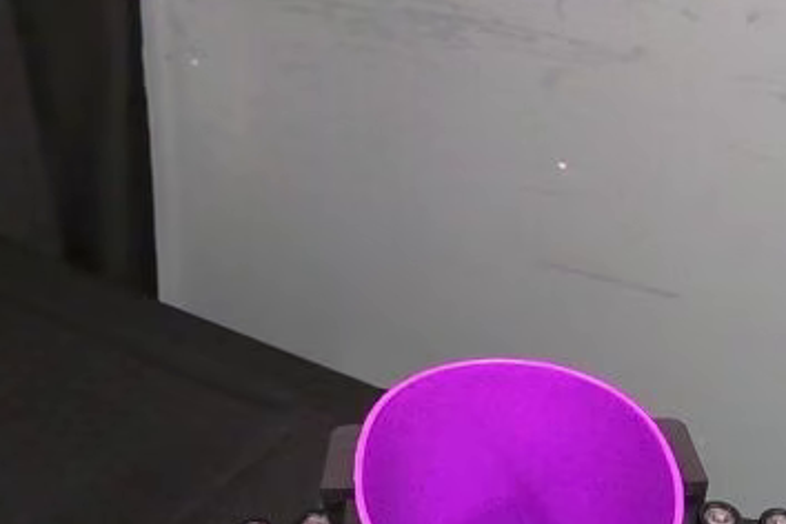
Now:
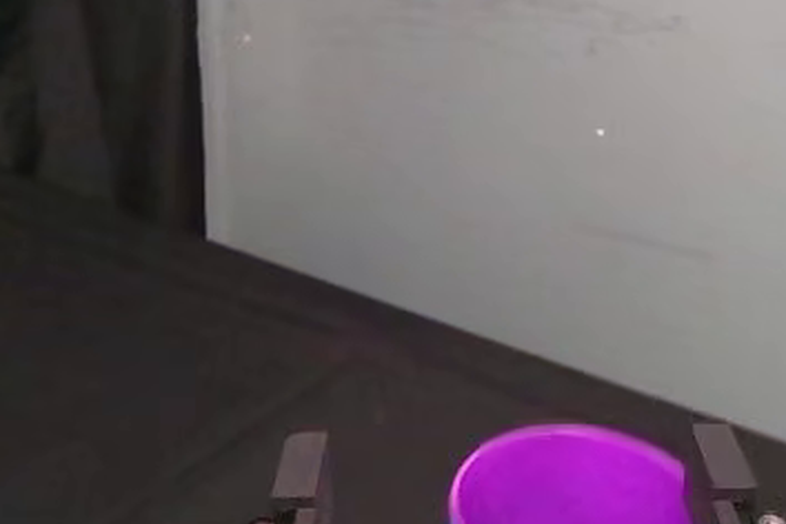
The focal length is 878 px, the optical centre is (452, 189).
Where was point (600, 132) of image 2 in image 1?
[561, 165]
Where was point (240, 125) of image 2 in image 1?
[191, 151]
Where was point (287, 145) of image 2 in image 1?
[240, 173]
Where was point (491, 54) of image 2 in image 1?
[449, 83]
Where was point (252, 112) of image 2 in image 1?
[202, 138]
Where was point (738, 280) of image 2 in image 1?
[706, 320]
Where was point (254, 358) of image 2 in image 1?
[186, 441]
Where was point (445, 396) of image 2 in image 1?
hidden
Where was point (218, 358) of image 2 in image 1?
[148, 442]
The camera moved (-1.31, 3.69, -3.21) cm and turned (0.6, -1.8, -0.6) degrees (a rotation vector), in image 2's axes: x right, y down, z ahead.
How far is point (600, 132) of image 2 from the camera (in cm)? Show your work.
Match in image 1: (561, 165)
Lens distortion: small
Corrected for the turn = (561, 165) rotated by (-0.6, 1.8, 0.6) degrees = (589, 175)
Parallax in y = 175 - 132 = 43 px
Pixels from centre = 175 - 189 = -14 px
Depth = (focal length * move down - pixels from centre * move ahead) / parallax = (878 * 3.69 - (-14) * (-3.21)) / 43 = (3239.82 - 44.94) / 43 = 3194.88 / 43 = 74.3 cm
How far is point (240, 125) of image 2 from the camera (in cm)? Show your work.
Match in image 1: (191, 151)
Lens distortion: small
Corrected for the turn = (191, 151) rotated by (-0.6, 1.8, 0.6) degrees = (221, 158)
Parallax in y = 158 - 125 = 33 px
Pixels from centre = 158 - 189 = -31 px
Depth = (focal length * move down - pixels from centre * move ahead) / parallax = (878 * 3.69 - (-31) * (-3.21)) / 33 = (3239.82 - 99.51) / 33 = 3140.31 / 33 = 95.2 cm
